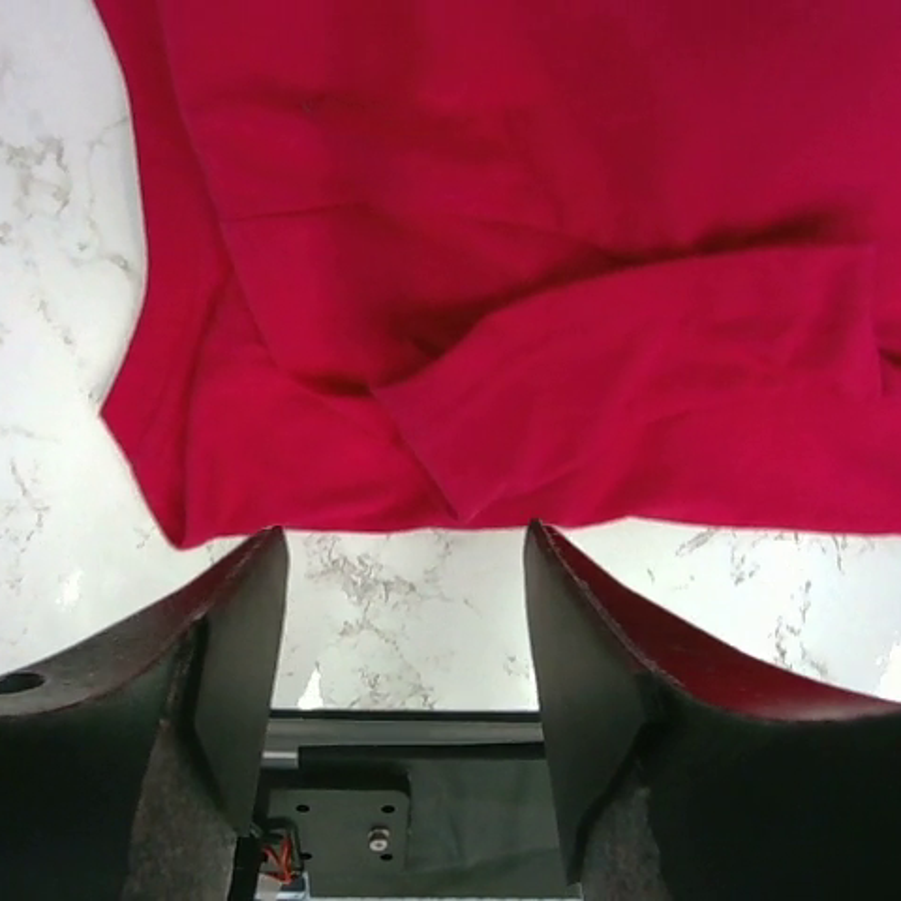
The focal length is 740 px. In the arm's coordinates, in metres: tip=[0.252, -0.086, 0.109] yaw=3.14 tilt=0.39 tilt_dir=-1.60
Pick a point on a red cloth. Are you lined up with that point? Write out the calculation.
Red cloth: pixel (502, 261)
Where the gripper would land: (401, 392)
Gap right in the picture ≈ 0.029 m
Gap up in the picture ≈ 0.036 m
Picture right, in the arm's axes = (cos(yaw), sin(yaw)) = (cos(3.14), sin(3.14)) = (-1.000, 0.002)
Picture up, in the arm's axes = (-sin(yaw), cos(yaw)) = (-0.002, -1.000)
Move = gap right × picture right + gap up × picture up = 0.029 × (-1.000, 0.002) + 0.036 × (-0.002, -1.000) = (-0.029, -0.036) m
Target = tip + move = (0.252, -0.086) + (-0.029, -0.036) = (0.223, -0.122) m
Length of the move = √((-0.029)² + (-0.036)²) = 0.046 m
Lined up (within 0.02 m)? 0.046 ≥ 0.02, so no
